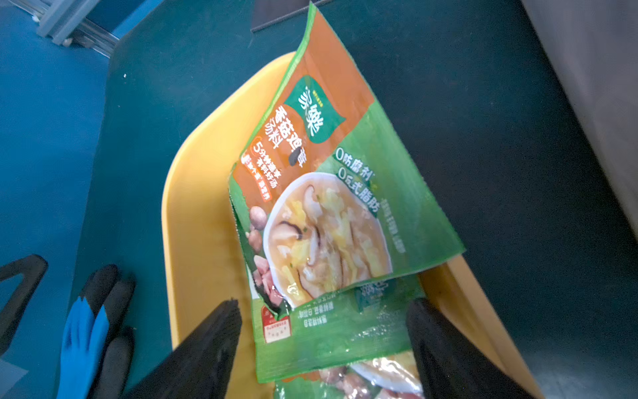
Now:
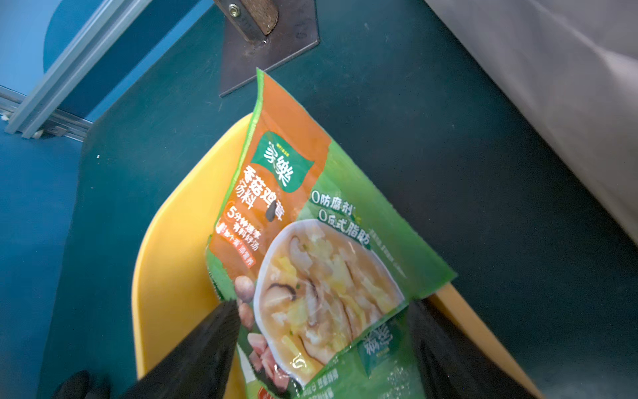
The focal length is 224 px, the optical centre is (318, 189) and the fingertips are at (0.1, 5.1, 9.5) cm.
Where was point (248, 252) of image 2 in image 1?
[267, 188]
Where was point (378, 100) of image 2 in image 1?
[419, 62]
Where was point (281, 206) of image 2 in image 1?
[305, 154]
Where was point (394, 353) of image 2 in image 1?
[385, 299]
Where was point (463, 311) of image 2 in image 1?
[466, 279]
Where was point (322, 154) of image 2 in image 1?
[357, 113]
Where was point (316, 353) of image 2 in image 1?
[308, 288]
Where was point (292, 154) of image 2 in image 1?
[325, 105]
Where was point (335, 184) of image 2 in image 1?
[360, 147]
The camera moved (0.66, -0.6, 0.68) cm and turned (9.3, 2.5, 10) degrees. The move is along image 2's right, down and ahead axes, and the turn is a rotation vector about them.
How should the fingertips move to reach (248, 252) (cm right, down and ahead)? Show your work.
In image 1: (267, 188)
Lens distortion: small, but non-square pixels can throw off triangulation
Depth ~ 12.8 cm
Right of the camera ~ -4.0 cm
Down from the camera ~ 3.4 cm
From the fingertips = (right, down, depth) - fingertips = (-4.0, 3.4, 12.8) - (0.1, 5.1, 9.5) = (-4.1, -1.7, 3.3) cm
Would closing now pinch that exact spot? no
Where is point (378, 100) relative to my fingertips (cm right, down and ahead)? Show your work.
In image 1: (419, 62)
Lens distortion: small
Without the rotation = (419, 62) rotated by (-9.3, -2.5, -10) degrees = (382, 95)
Parallax in y = 95 - 100 = -5 px, too small to triangulate
Depth ~ 18.8 cm
Right of the camera ~ 5.1 cm
Down from the camera ~ -7.0 cm
From the fingertips = (right, down, depth) - fingertips = (5.1, -7.0, 18.8) - (0.1, 5.1, 9.5) = (5.0, -12.1, 9.3) cm
Would closing now pinch that exact spot? no
